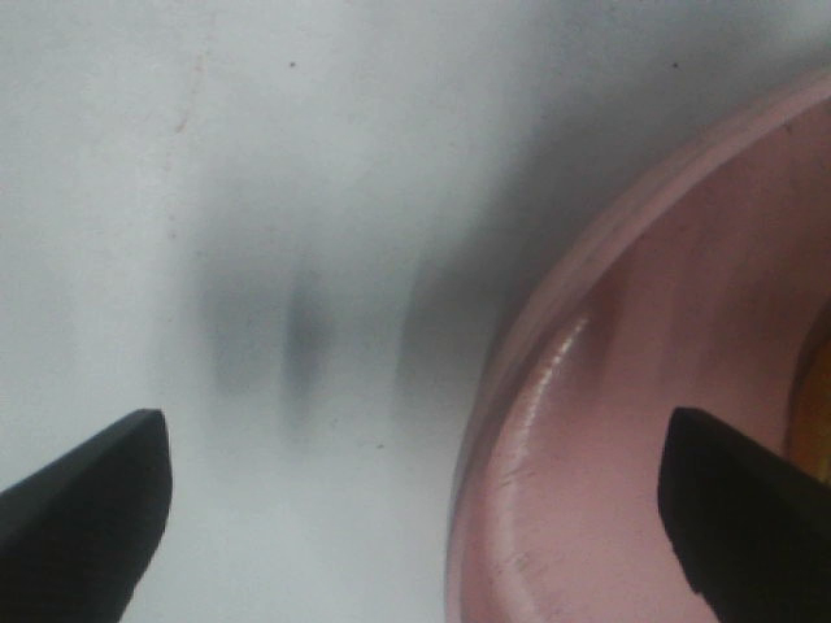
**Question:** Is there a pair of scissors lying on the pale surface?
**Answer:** No, there are no scissors on the pale surface.

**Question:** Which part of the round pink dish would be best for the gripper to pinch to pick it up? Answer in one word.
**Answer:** Rim

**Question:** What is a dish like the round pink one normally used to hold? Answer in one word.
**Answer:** Food

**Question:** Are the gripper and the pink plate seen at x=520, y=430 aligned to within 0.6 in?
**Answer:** No.

